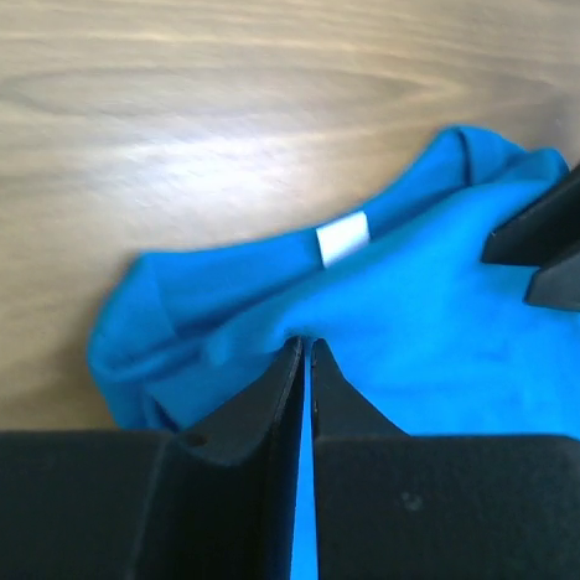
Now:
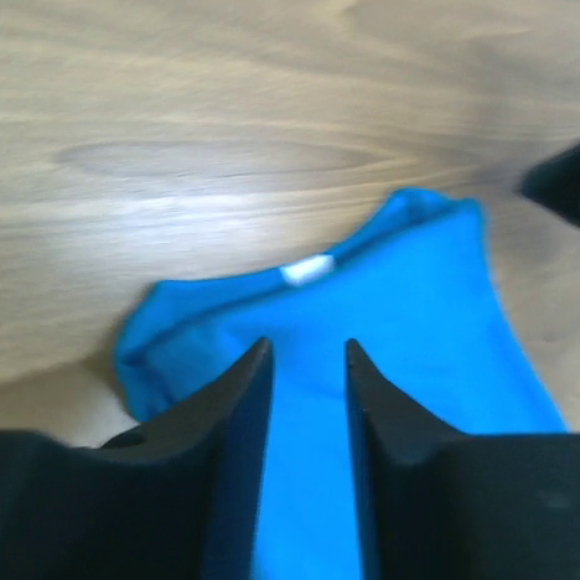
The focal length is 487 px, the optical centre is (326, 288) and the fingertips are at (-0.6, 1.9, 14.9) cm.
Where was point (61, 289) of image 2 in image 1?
[10, 269]
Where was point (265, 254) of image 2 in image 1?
[281, 215]
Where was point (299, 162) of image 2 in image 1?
[318, 95]
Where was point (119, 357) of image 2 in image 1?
[96, 356]
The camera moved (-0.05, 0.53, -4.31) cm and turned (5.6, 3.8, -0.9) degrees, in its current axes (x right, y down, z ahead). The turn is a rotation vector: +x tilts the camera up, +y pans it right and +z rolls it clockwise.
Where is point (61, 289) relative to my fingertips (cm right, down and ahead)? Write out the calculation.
In image 1: (10, 269)
Lens distortion: small
Corrected for the turn = (10, 269) rotated by (-5.6, -3.8, 0.9) degrees = (-38, 311)
Shift in x = -38 - 61 = -99 px
Pixels from centre = -38 - 326 = -364 px
Depth = (focal length * move right - pixels from centre * move ahead) / shift = (487 * (-0.05) - (-364) * (-4.31)) / (-99) = (-24.35 - 1568.84) / (-99) = -1593.19 / (-99) = 16.1 cm
Right of the camera = (x - centre x) * depth / focal length = (61 - 326) * 16.1 / 487 = -8.8 cm
Down from the camera = (y - centre y) * depth / focal length = (289 - 288) * 16.1 / 487 = 0.0 cm
From the fingertips = (right, down, depth) - fingertips = (-8.8, 0.0, 16.1) - (-0.6, 1.9, 14.9) = (-8.2, -1.9, 1.2) cm
If I closed now, would that point be between the fingertips? no
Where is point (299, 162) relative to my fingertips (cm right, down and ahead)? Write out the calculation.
In image 1: (318, 95)
Lens distortion: small
Corrected for the turn = (318, 95) rotated by (-5.6, -3.8, 0.9) degrees = (289, 147)
Shift in y = 147 - 162 = -15 px
Pixels from centre = 147 - 288 = -141 px
Depth = (focal length * move down - pixels from centre * move ahead) / shift = (487 * 0.53 - (-141) * (-4.31)) / (-15) = (258.11 - 607.71) / (-15) = -349.6 / (-15) = 23.3 cm
Right of the camera = (x - centre x) * depth / focal length = (299 - 326) * 23.3 / 487 = -1.3 cm
Down from the camera = (y - centre y) * depth / focal length = (162 - 288) * 23.3 / 487 = -6.0 cm
From the fingertips = (right, down, depth) - fingertips = (-1.3, -6.0, 23.3) - (-0.6, 1.9, 14.9) = (-0.7, -7.9, 8.4) cm
If I closed now, would that point be between the fingertips? no
